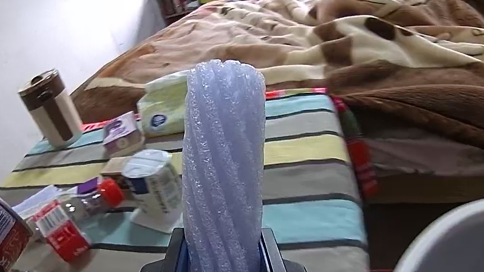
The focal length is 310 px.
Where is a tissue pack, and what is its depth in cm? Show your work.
Pixel: (161, 107)
Endpoints: (159, 136), (163, 76)
Size in pixels = √((163 - 159)² + (136 - 76)²) = 60 px
Actual size ≈ 8.7 cm
Depth = focal length · actual size / size in pixels = 310 · 8.7 / 60 = 45.0 cm
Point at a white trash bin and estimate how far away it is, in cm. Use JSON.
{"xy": [473, 216], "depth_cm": 17.8}
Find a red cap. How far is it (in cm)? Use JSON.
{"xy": [111, 192], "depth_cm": 29.9}
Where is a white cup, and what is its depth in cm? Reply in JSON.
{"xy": [155, 186], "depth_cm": 26.3}
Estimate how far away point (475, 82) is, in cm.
40.9
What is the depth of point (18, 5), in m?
1.136
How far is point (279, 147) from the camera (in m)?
0.335
